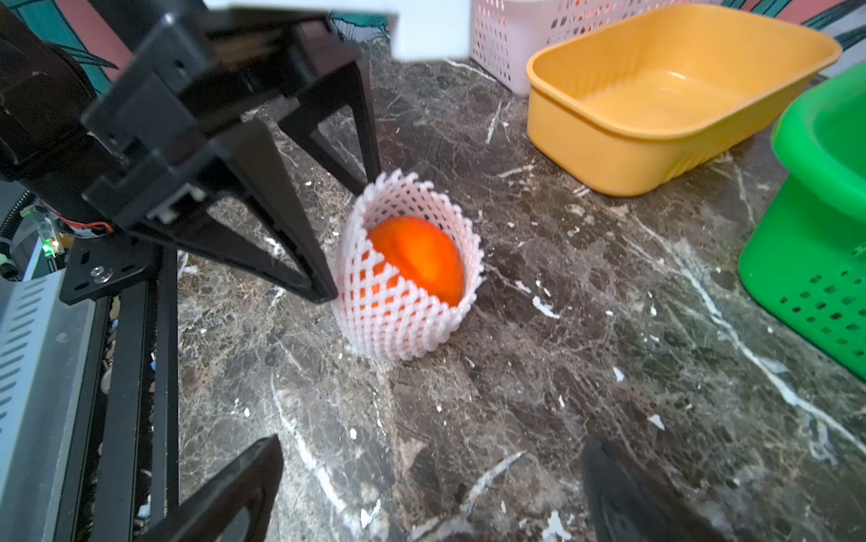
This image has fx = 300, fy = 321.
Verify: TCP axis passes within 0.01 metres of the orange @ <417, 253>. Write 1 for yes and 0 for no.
0

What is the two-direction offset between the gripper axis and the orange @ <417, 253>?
0.3 inches to the left, then 1.0 inches up

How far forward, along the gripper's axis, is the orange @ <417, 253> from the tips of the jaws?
about 3.6 inches

